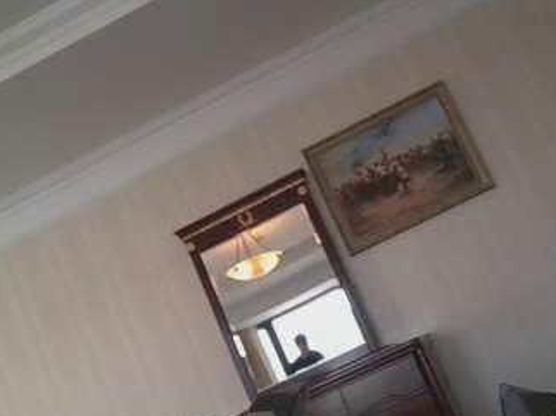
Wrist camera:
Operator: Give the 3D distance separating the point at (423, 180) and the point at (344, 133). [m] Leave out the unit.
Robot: 0.47
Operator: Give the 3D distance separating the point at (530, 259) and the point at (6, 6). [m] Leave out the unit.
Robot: 2.44
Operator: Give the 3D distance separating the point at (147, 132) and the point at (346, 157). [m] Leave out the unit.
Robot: 1.08
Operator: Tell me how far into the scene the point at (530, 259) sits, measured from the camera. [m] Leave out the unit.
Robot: 3.11
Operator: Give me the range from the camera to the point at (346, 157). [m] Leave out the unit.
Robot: 3.44
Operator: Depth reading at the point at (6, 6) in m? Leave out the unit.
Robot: 2.70
